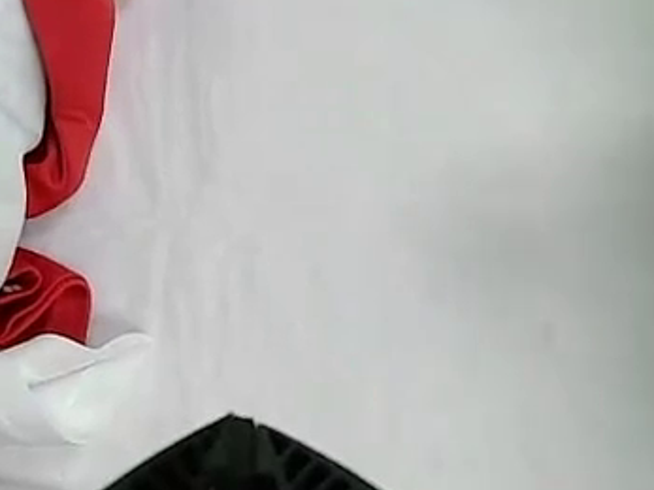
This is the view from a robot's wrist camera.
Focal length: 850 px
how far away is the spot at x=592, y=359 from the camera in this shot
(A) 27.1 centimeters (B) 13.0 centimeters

A

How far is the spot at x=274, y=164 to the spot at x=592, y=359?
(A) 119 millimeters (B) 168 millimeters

A

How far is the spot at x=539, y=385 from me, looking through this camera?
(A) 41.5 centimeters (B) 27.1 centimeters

B

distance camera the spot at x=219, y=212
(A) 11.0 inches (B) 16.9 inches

A

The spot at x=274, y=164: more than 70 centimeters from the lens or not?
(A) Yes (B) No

B

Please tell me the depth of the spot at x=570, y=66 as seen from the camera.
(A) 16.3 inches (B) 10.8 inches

B

